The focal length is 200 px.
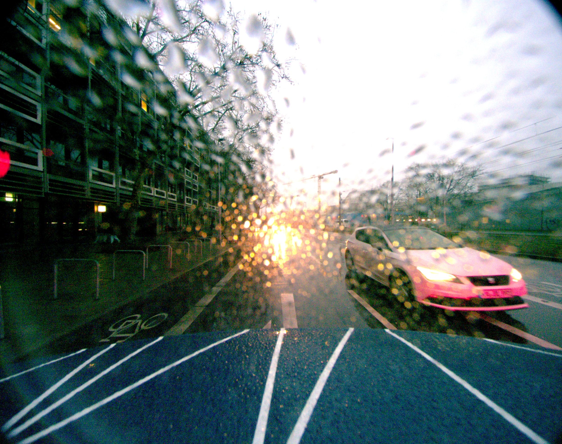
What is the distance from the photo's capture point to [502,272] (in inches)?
131

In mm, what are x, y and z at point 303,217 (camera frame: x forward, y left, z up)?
(72105, -8093, 1615)

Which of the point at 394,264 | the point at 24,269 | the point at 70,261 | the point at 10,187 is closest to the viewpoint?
the point at 394,264

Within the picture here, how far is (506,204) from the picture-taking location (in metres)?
36.9

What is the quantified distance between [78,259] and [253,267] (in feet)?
28.1

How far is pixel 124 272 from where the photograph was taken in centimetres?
737

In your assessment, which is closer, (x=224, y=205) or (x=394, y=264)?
(x=394, y=264)

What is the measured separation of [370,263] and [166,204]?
80.0 ft

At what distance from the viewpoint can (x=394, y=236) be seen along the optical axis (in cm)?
465

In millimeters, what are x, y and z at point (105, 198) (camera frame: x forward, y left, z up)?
(16473, 14018, 1832)

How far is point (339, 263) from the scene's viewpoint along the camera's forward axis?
8012 mm

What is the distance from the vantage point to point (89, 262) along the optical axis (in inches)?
357

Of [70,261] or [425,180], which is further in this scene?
[425,180]

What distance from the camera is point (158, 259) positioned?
32.8ft

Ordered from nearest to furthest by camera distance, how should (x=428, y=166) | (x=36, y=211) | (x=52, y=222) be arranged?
(x=36, y=211) → (x=52, y=222) → (x=428, y=166)

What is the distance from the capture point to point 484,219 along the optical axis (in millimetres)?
40891

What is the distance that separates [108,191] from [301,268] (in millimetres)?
16466

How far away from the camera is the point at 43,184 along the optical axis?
11.2m

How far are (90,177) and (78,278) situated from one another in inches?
436

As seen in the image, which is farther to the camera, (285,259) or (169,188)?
(169,188)

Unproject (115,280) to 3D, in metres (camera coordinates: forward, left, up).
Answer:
(6.32, 5.11, -1.81)

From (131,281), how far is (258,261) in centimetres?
469

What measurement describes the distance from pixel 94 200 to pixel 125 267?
940 cm
